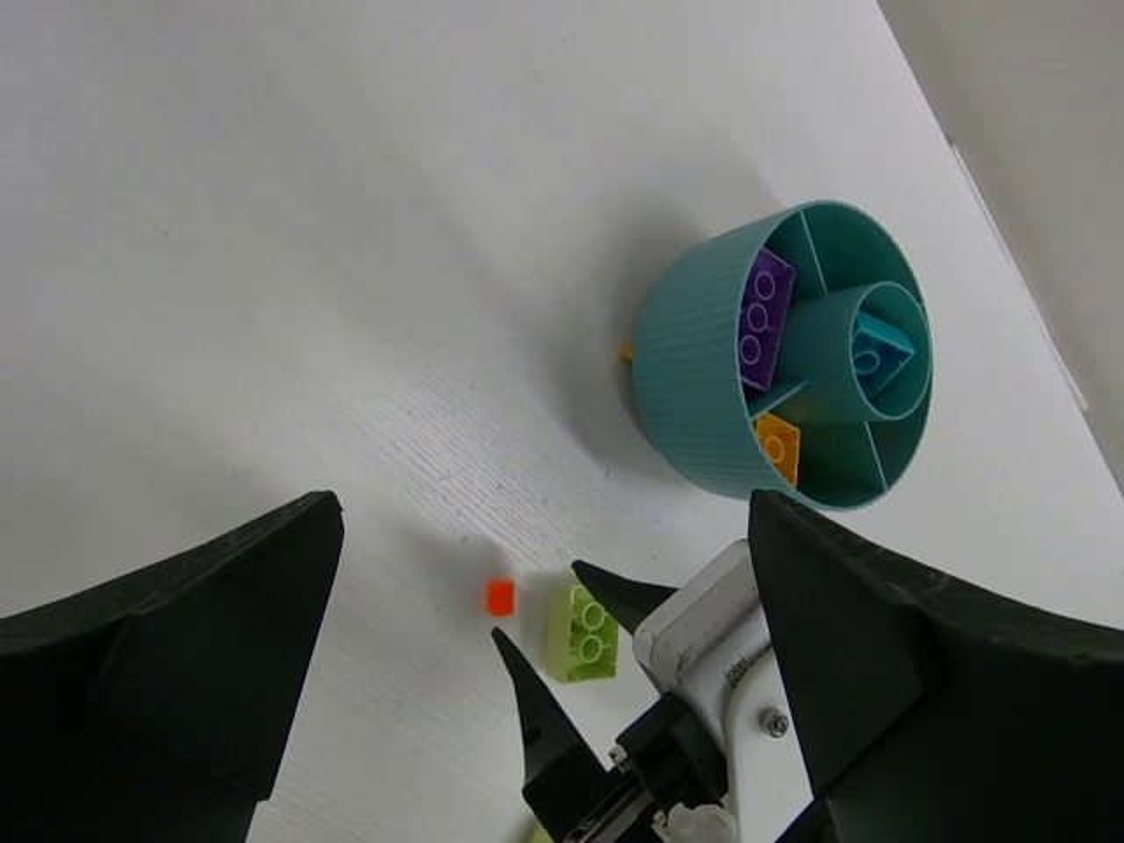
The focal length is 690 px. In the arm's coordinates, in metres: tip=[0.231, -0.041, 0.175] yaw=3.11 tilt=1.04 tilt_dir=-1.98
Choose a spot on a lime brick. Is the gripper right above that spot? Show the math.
Lime brick: pixel (589, 634)
Where the gripper would land: (340, 484)
Gap right in the image ≈ 0.114 m
Gap up in the image ≈ -0.076 m
Image right, in the arm's axes = (cos(yaw), sin(yaw)) = (cos(3.11), sin(3.11)) = (-1.000, 0.032)
Image up, in the arm's axes = (-sin(yaw), cos(yaw)) = (-0.032, -1.000)
Move = gap right × image right + gap up × image up = 0.114 × (-1.000, 0.032) + (-0.076) × (-0.032, -1.000) = (-0.112, 0.080) m
Target = tip + move = (0.231, -0.041) + (-0.112, 0.080) = (0.119, 0.039) m
Distance to move = √((-0.112)² + 0.080²) = 0.138 m
Lined up (within 0.02 m)? 0.138 ≥ 0.02, so no
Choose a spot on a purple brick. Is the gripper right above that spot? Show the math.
Purple brick: pixel (764, 317)
Where the gripper would land: (340, 484)
Gap right in the image ≈ 0.171 m
Gap up in the image ≈ 0.075 m
Image right, in the arm's axes = (cos(yaw), sin(yaw)) = (cos(3.11), sin(3.11)) = (-1.000, 0.032)
Image up, in the arm's axes = (-sin(yaw), cos(yaw)) = (-0.032, -1.000)
Move = gap right × image right + gap up × image up = 0.171 × (-1.000, 0.032) + 0.075 × (-0.032, -1.000) = (-0.173, -0.070) m
Target = tip + move = (0.231, -0.041) + (-0.173, -0.070) = (0.058, -0.111) m
Distance to move = √((-0.173)² + (-0.070)²) = 0.187 m
Lined up (within 0.02 m)? 0.187 ≥ 0.02, so no
